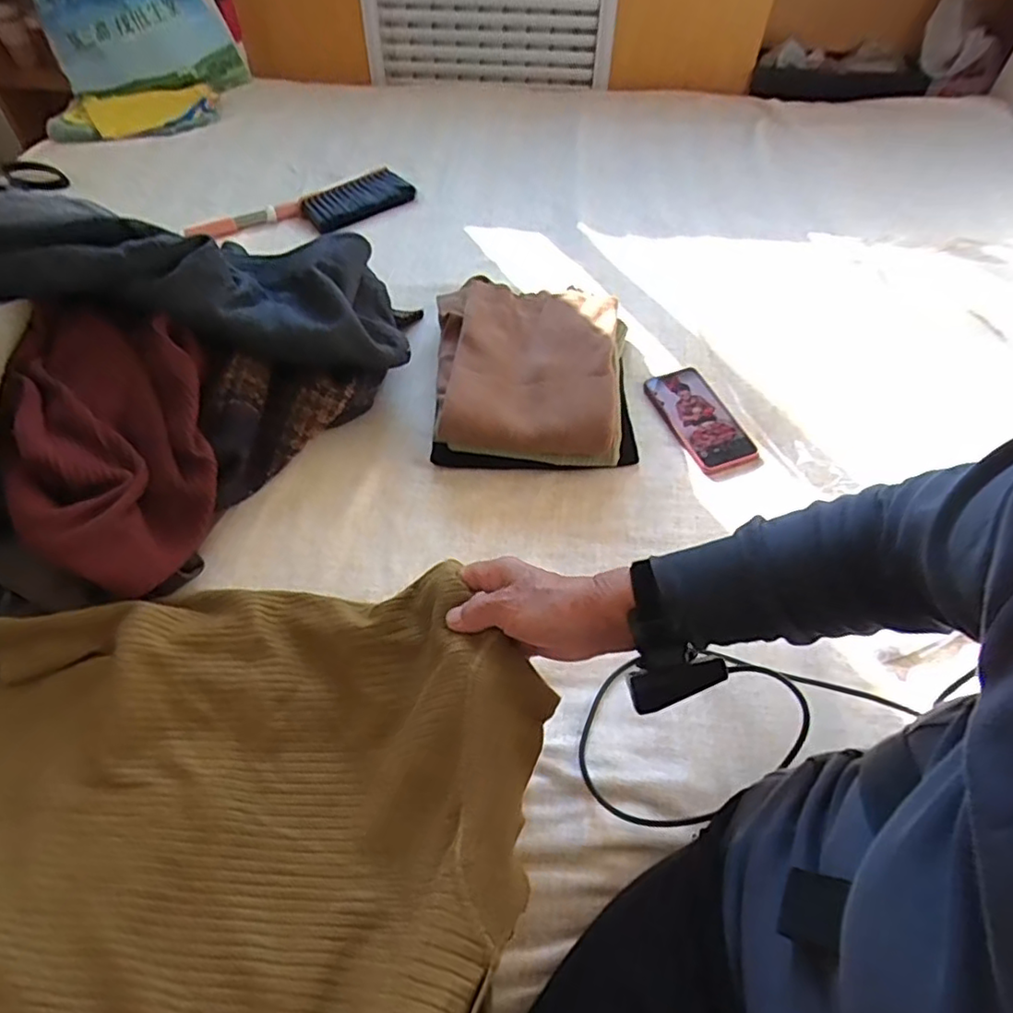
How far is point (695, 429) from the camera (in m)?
0.79
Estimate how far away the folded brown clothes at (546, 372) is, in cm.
81.3
